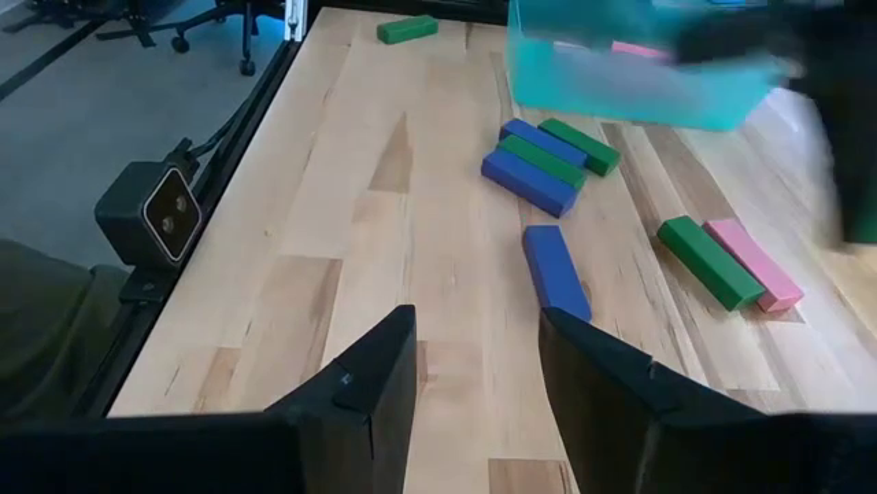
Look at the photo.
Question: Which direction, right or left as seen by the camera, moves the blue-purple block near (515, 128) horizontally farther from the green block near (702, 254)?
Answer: left

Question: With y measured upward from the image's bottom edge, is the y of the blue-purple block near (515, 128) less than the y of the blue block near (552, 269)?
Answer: no

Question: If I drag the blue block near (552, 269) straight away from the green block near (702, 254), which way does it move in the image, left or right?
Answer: left

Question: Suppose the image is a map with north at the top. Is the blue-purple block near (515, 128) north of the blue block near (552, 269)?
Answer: yes

